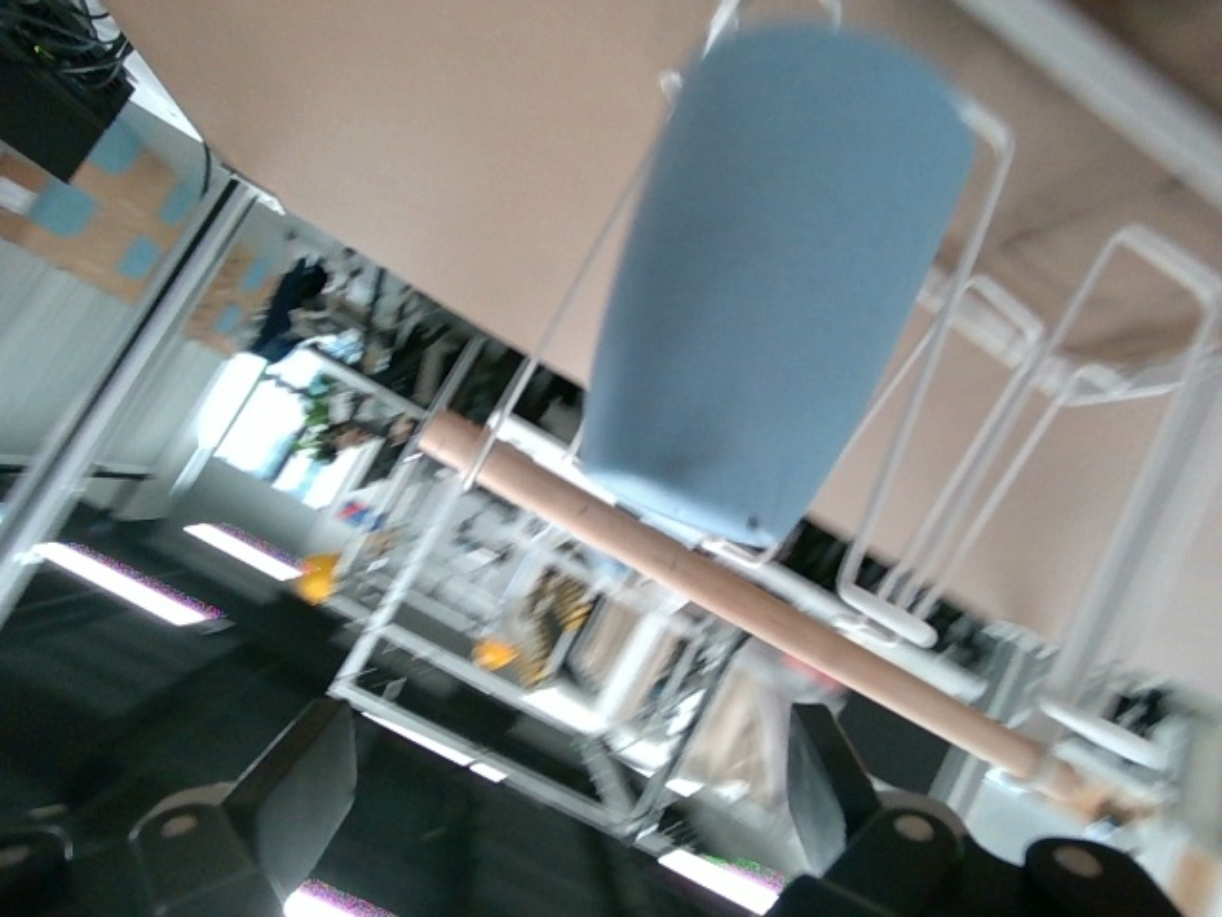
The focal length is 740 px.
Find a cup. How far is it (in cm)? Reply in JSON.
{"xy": [783, 287], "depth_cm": 15.1}
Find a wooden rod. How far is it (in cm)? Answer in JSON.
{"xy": [764, 602], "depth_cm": 23.0}
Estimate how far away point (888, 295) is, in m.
0.157
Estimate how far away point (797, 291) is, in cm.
15.1
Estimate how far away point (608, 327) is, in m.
0.175
